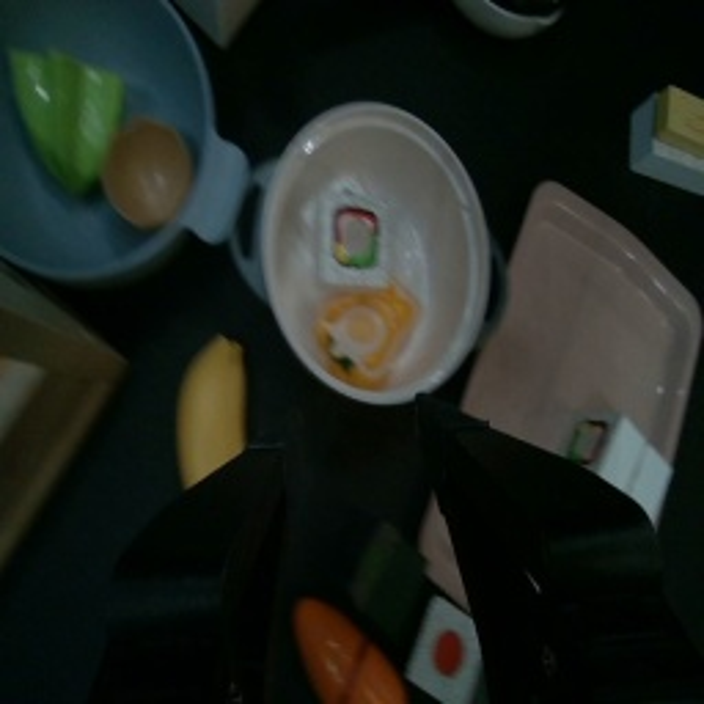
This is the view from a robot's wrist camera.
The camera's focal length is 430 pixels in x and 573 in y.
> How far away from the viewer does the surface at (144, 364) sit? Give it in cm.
28.4 cm
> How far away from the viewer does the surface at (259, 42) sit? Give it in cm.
33.1 cm
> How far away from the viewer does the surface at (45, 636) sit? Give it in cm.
25.9 cm
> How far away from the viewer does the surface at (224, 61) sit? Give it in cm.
32.4 cm
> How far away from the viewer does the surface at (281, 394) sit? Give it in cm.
29.8 cm
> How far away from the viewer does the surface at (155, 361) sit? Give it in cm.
28.5 cm
